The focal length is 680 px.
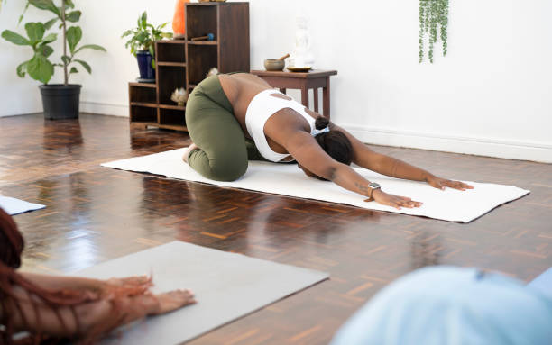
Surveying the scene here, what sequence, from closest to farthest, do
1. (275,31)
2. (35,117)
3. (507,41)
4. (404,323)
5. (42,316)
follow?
1. (404,323)
2. (42,316)
3. (507,41)
4. (275,31)
5. (35,117)

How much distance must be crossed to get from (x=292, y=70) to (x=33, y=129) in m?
2.75

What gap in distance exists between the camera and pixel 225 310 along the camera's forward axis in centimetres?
219

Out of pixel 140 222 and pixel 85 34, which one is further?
pixel 85 34

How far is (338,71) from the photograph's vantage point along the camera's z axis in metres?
5.92

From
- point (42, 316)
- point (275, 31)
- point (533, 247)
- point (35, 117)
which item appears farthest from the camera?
point (35, 117)

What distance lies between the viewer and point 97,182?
4254 millimetres

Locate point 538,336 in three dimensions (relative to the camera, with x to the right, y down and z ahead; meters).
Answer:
(0.37, 0.23, 0.96)

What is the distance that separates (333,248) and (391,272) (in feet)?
1.21

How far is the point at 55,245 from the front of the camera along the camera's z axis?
294 cm

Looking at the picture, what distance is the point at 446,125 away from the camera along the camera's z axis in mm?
5410

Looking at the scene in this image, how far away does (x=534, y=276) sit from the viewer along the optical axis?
101 inches

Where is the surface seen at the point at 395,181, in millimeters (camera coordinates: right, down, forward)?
(745, 56, 4211)

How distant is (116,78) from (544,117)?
467 cm

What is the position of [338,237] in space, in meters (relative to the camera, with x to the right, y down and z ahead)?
(0.29, 0.30, 3.08)

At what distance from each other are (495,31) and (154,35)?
333 cm

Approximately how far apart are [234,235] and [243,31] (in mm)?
3523

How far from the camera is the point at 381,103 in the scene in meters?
5.72

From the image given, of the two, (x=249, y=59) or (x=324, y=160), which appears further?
(x=249, y=59)

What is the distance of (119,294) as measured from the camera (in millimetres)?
2068

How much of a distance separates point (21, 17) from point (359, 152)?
4.67 meters

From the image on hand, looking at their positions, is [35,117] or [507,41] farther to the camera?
[35,117]

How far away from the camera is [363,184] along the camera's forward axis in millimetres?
3697
